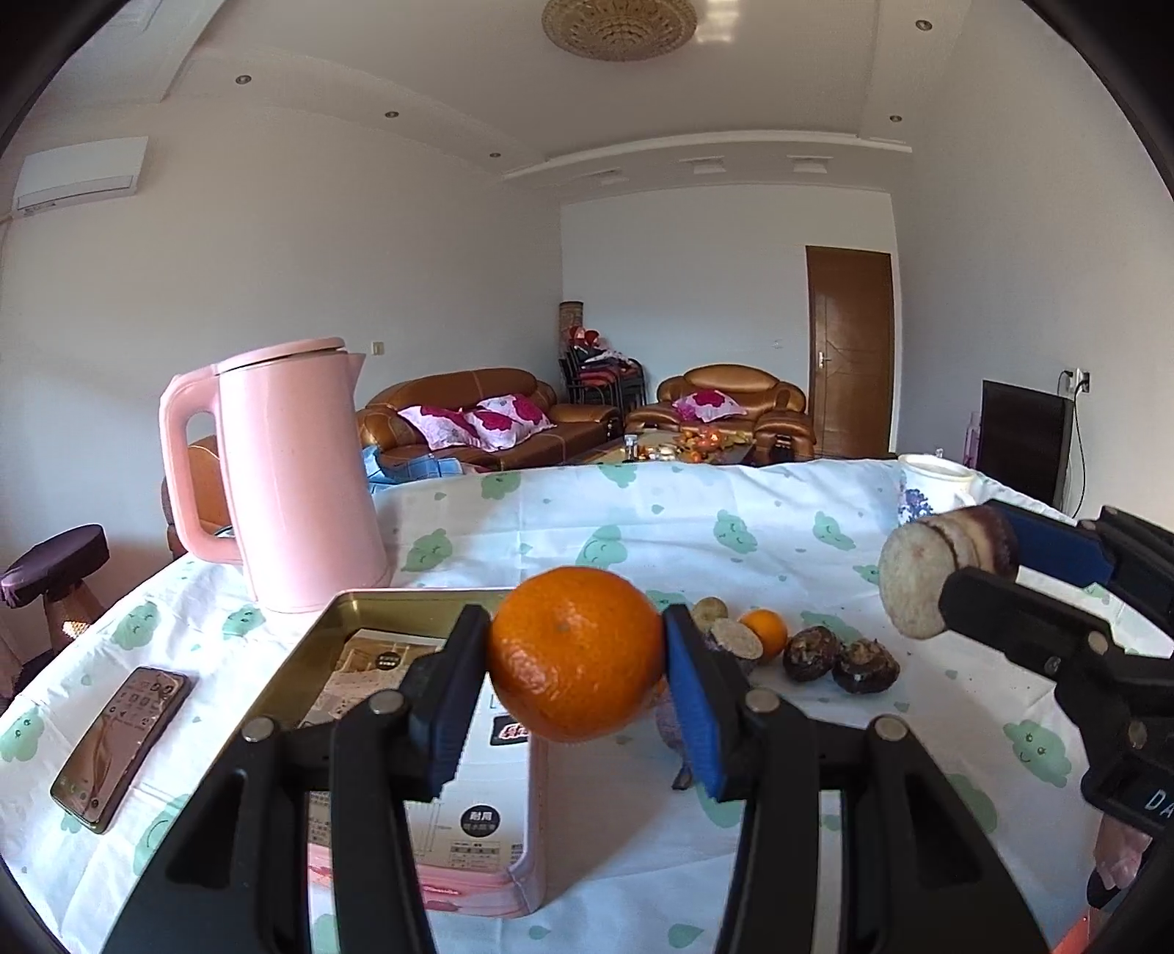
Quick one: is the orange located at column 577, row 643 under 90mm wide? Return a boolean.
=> True
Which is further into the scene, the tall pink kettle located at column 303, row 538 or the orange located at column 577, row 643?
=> The tall pink kettle.
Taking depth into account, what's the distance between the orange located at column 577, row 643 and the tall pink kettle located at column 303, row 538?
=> 301mm.
